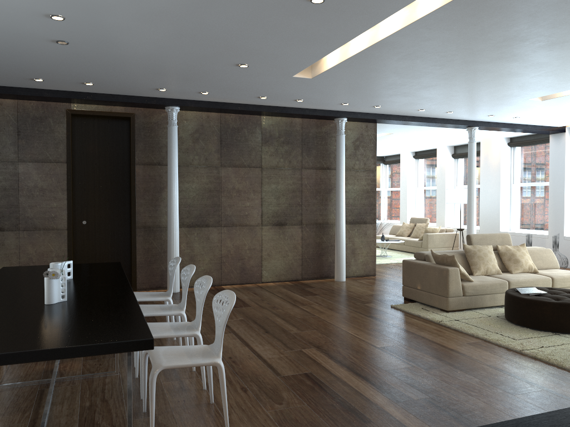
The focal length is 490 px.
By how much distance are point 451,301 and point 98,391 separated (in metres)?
4.34

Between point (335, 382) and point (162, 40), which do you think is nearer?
point (335, 382)

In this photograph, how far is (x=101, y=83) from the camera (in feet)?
21.5

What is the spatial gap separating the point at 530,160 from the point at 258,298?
815 cm

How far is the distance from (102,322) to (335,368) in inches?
84.0

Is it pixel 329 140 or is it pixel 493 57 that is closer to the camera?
pixel 493 57

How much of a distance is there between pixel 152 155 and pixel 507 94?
215 inches

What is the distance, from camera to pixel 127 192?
26.1ft

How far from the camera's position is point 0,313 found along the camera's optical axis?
3.12 meters

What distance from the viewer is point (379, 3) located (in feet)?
12.7

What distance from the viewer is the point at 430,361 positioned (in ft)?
14.6

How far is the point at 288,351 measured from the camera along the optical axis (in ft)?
15.5

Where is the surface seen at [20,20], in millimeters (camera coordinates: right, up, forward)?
(-2281, 1662, 4254)

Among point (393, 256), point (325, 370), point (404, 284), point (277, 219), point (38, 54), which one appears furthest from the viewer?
point (393, 256)

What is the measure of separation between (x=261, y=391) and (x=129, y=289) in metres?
1.32

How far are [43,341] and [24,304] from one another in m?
1.06

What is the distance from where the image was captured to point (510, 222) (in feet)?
40.5

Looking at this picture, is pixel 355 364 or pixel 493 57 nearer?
pixel 355 364

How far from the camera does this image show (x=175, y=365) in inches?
118

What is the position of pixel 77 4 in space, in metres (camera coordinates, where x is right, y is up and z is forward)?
(-1.64, 1.65, 3.91)

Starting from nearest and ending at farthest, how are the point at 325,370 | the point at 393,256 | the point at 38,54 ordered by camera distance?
1. the point at 325,370
2. the point at 38,54
3. the point at 393,256

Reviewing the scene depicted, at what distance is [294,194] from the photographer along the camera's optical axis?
28.7 feet

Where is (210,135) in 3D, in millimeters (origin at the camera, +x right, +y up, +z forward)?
(-1231, 1286, 8175)
